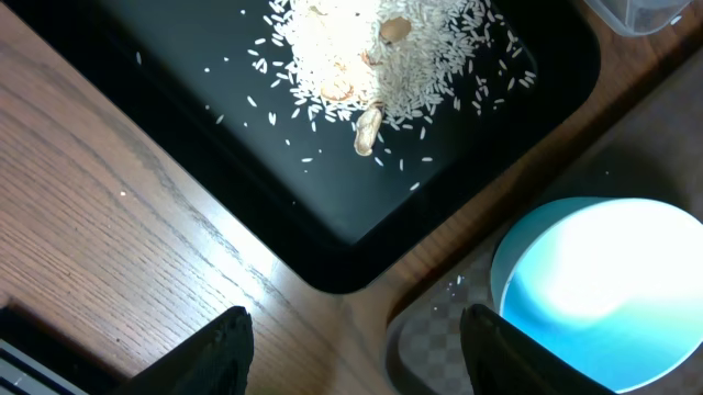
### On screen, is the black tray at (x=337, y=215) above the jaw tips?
Yes.

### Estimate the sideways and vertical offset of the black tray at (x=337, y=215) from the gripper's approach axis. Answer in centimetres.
Move the gripper 1.0 centimetres left and 3.7 centimetres down.

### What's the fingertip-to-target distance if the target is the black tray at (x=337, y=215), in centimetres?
I'd put it at 13.2 centimetres.

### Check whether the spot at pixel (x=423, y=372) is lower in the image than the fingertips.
Yes.

